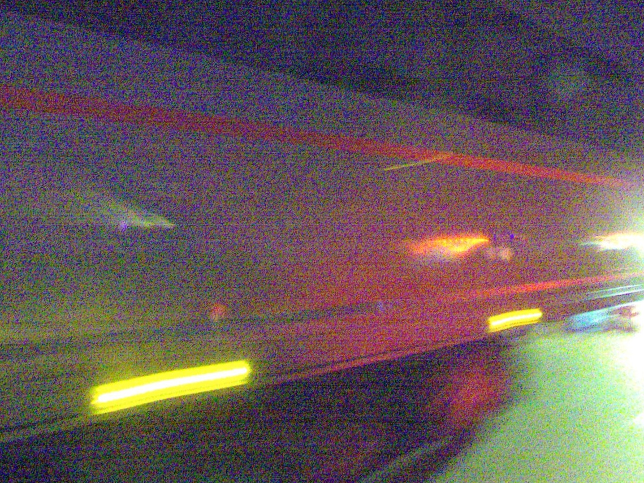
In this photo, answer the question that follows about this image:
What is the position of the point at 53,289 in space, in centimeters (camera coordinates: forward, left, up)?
(191, 91, -16)

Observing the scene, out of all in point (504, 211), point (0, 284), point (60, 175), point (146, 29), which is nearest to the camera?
point (0, 284)

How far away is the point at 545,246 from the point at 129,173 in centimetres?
319

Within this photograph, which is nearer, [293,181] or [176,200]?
[176,200]

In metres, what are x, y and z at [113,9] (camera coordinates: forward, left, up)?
(2.03, 0.76, 0.82)

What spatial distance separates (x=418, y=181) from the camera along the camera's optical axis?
3.22 metres

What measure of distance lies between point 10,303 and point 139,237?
49cm

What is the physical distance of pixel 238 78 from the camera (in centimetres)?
241

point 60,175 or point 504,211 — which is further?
point 504,211

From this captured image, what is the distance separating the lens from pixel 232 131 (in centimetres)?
238

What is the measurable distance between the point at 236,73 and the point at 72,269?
103 centimetres

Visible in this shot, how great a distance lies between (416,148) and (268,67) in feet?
3.53

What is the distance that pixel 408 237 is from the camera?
319 centimetres

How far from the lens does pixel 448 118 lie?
11.0 ft

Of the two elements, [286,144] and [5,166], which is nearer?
[5,166]

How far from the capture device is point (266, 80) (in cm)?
251

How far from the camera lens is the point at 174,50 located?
7.26 feet

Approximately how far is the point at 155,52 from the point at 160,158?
1.30 ft

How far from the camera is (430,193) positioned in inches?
130

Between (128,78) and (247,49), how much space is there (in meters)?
0.57

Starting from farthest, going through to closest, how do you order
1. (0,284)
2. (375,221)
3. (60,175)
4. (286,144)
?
(375,221)
(286,144)
(60,175)
(0,284)

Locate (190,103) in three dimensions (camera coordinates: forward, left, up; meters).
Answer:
(2.27, 0.54, 0.54)

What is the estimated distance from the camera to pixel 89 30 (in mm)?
1975
